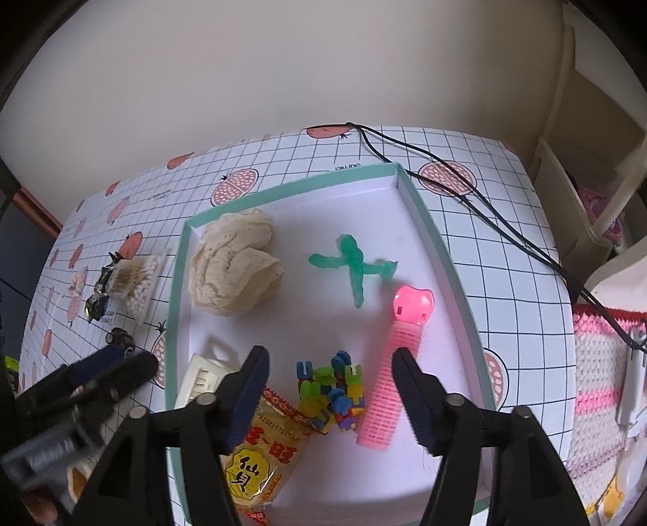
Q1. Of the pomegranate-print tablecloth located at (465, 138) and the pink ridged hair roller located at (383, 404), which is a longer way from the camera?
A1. the pomegranate-print tablecloth

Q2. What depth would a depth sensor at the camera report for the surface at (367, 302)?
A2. around 186 millimetres

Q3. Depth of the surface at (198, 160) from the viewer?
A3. around 344 millimetres

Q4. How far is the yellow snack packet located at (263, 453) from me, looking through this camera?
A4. around 127 millimetres

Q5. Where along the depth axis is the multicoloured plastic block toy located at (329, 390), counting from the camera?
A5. around 132 millimetres

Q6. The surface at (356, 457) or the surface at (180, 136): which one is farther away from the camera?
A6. the surface at (180, 136)

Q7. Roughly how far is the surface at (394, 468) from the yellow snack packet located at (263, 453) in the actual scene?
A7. around 88 millimetres

